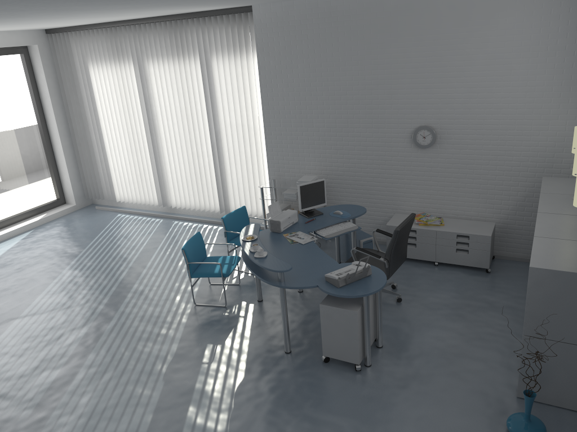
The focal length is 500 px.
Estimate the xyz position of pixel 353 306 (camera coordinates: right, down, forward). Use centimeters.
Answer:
(55, 77, 425)

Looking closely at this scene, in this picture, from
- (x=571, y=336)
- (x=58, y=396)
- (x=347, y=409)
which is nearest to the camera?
(x=571, y=336)

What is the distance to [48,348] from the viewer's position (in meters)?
5.11

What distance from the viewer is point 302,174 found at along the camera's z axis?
7.09 meters

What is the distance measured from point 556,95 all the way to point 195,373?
4.66 m

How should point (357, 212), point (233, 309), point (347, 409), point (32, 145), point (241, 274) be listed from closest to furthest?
point (347, 409)
point (233, 309)
point (357, 212)
point (241, 274)
point (32, 145)

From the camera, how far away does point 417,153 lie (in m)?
6.23

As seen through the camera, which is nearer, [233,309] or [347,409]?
[347,409]

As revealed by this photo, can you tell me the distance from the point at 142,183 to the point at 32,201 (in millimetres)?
2080

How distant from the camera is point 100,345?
5.08m

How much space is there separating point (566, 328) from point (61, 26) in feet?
26.2

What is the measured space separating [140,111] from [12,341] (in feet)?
13.9

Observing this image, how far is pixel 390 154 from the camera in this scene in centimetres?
639

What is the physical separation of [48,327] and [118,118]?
4.13 m

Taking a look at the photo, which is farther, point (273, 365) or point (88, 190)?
point (88, 190)

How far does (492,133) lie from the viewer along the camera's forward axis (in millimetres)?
5743

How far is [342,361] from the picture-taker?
452 cm

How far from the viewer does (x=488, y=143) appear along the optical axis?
5806mm

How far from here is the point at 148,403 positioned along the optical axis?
4.21m

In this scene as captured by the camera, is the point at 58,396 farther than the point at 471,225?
No

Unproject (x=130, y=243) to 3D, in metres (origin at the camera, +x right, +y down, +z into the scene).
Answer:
(-2.41, 0.42, 7.61)

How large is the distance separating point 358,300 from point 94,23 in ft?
20.7

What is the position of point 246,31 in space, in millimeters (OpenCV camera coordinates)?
(-574, -2525, 6838)
